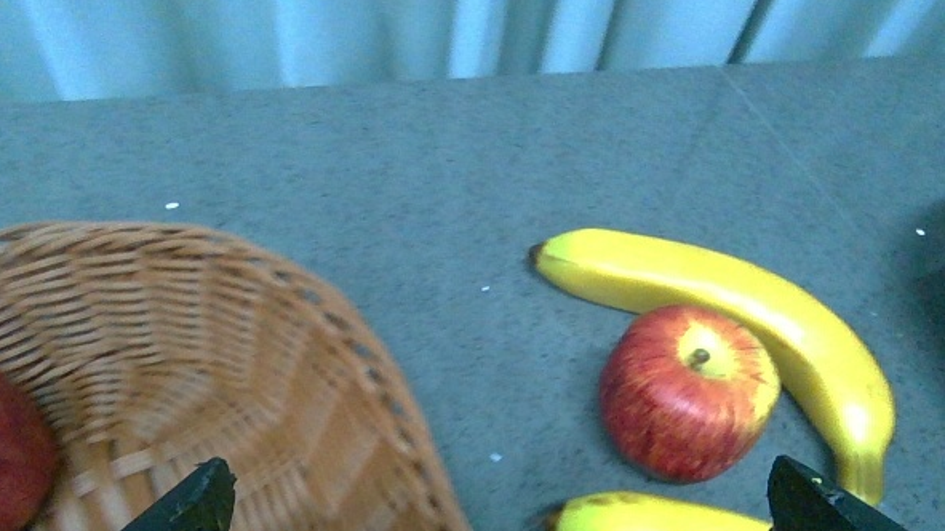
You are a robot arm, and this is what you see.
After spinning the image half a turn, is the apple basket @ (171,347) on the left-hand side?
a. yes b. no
b
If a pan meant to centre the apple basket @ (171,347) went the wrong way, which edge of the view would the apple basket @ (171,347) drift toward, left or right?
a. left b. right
a
